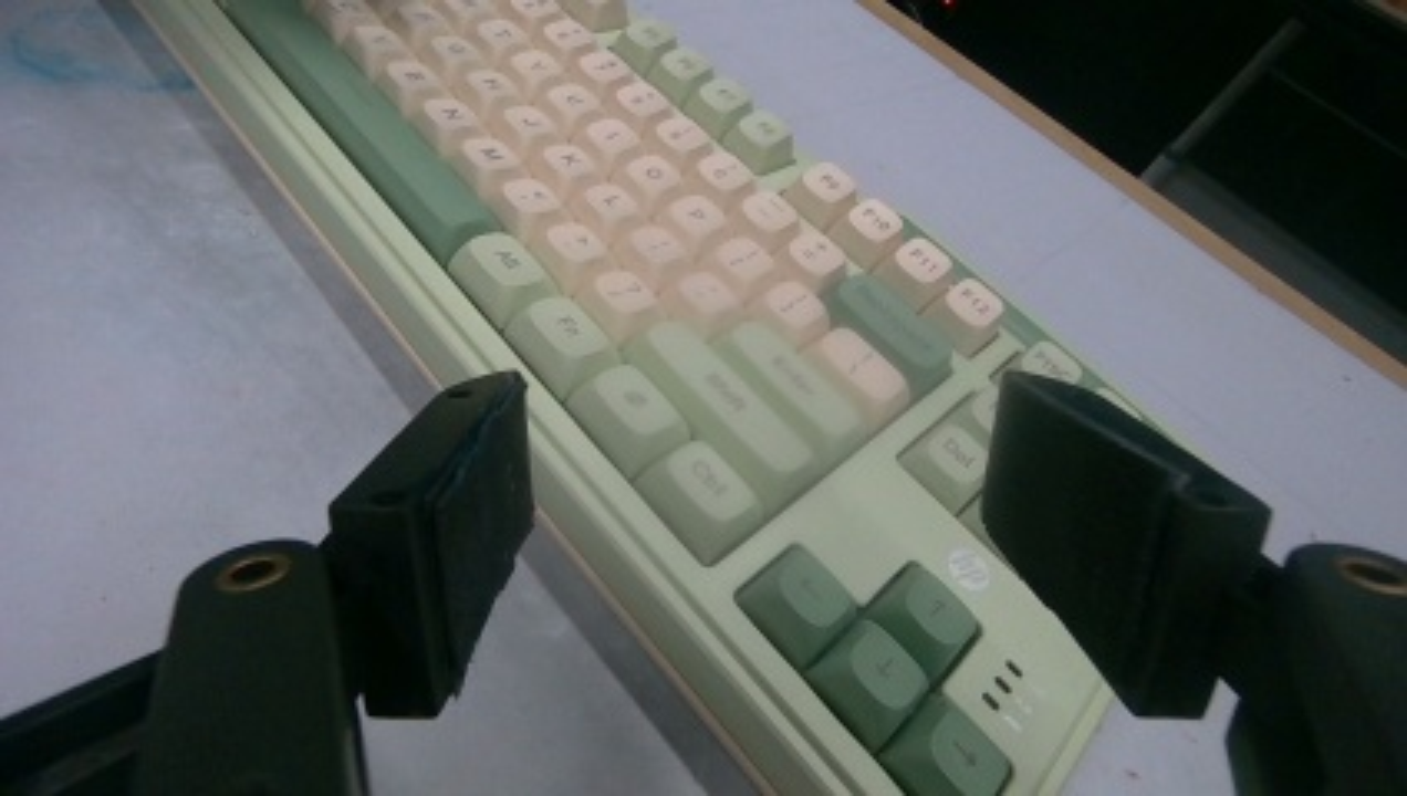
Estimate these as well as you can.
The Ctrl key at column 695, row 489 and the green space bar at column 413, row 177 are 105 mm apart.
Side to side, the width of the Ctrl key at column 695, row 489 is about 22 mm.
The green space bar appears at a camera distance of 176 mm.
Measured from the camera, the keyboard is 189 mm away.
